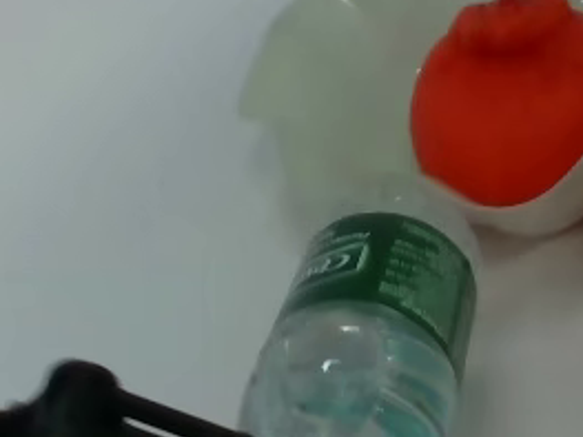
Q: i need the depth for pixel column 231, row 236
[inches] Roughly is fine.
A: About 22in
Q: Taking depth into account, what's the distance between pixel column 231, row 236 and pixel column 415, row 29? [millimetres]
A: About 120mm
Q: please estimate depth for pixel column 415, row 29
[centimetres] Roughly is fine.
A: About 59cm
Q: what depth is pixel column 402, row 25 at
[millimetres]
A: About 590mm
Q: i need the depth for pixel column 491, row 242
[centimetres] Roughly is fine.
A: About 51cm
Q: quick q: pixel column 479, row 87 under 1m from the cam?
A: Yes
